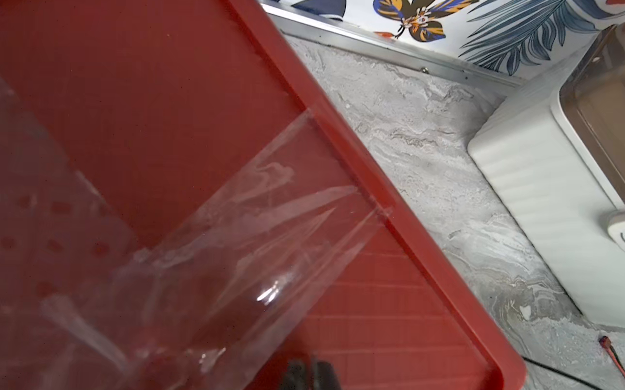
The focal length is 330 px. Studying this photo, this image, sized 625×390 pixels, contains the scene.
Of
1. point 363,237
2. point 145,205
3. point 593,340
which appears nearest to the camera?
point 145,205

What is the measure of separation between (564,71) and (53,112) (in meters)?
0.491

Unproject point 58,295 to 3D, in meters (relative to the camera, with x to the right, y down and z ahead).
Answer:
(-0.059, 0.022, 0.075)

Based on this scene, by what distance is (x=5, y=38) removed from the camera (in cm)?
8.7

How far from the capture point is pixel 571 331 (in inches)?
18.21

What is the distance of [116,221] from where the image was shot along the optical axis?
0.084 m

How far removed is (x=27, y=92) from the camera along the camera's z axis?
0.085m

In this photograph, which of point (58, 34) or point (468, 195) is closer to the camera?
point (58, 34)

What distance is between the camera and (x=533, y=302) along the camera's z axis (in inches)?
17.51

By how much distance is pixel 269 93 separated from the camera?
114 mm

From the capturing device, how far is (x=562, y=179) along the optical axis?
0.374 metres

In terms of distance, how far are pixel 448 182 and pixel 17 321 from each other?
44.0cm

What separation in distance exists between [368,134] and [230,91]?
1.018ft

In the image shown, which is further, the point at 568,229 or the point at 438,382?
the point at 568,229

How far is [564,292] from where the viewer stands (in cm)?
47.2

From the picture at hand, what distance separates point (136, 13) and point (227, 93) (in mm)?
36

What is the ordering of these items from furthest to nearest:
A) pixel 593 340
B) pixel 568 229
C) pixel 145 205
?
pixel 593 340 → pixel 568 229 → pixel 145 205

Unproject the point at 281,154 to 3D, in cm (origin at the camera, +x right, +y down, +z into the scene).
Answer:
(-1.0, -1.3, 10.8)

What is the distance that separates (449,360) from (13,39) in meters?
0.158

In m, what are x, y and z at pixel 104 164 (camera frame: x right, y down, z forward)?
(-0.056, -0.008, 0.087)

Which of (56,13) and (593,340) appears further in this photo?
(593,340)

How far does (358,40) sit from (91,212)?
41.9 cm

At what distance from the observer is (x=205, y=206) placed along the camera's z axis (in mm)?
94
